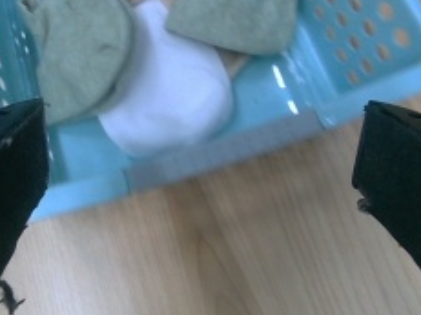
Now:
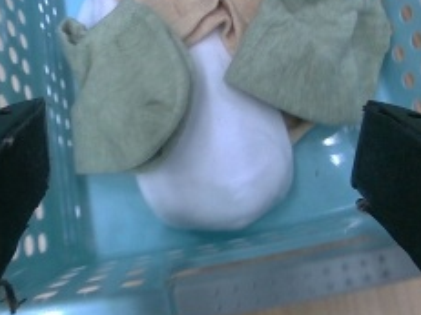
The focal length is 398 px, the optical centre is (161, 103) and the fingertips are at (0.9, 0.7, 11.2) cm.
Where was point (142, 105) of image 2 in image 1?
[95, 51]
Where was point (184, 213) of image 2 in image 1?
[143, 142]
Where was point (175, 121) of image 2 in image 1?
[123, 56]
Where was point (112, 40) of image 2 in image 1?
[63, 3]
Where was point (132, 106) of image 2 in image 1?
[86, 54]
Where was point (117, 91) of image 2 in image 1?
[73, 44]
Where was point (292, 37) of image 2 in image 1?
out of view
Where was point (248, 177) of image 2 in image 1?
[194, 106]
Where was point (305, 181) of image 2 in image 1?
[246, 109]
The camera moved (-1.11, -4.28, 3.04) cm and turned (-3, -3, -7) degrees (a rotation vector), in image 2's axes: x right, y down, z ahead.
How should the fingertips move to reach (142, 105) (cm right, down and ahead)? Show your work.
Match in image 1: (95, 51)
Lens distortion: small
Without the rotation = (95, 51) rotated by (3, 3, 7) degrees = (124, 24)
Shift in y = 24 - 105 = -81 px
Pixels from centre = 24 - 103 = -79 px
Depth = (focal length * move down - pixels from centre * move ahead) / shift = (398 * (-4.28) - (-79) * 3.04) / (-81) = (-1703.44 - (-240.16)) / (-81) = -1463.28 / (-81) = 18.1 cm
Right of the camera = (x - centre x) * depth / focal length = (142 - 161) * 18.1 / 398 = -0.9 cm
Down from the camera = (y - centre y) * depth / focal length = (105 - 103) * 18.1 / 398 = 0.1 cm
From the fingertips = (right, down, depth) - fingertips = (-0.9, 0.1, 18.1) - (0.9, 0.7, 11.2) = (-1.8, -0.6, 6.9) cm
Would closing now pinch that exact spot? no
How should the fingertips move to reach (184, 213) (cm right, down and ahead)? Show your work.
Match in image 1: (143, 142)
Lens distortion: small
Without the rotation = (143, 142) rotated by (3, 3, 7) degrees = (161, 120)
Shift in y = 120 - 213 = -93 px
Pixels from centre = 120 - 103 = 17 px
Depth = (focal length * move down - pixels from centre * move ahead) / shift = (398 * (-4.28) - 17 * 3.04) / (-93) = (-1703.44 - 51.68) / (-93) = -1755.12 / (-93) = 18.9 cm
Right of the camera = (x - centre x) * depth / focal length = (184 - 161) * 18.9 / 398 = 1.1 cm
Down from the camera = (y - centre y) * depth / focal length = (213 - 103) * 18.9 / 398 = 5.2 cm
From the fingertips = (right, down, depth) - fingertips = (1.1, 5.2, 18.9) - (0.9, 0.7, 11.2) = (0.2, 4.5, 7.7) cm
Would closing now pinch that exact spot? no
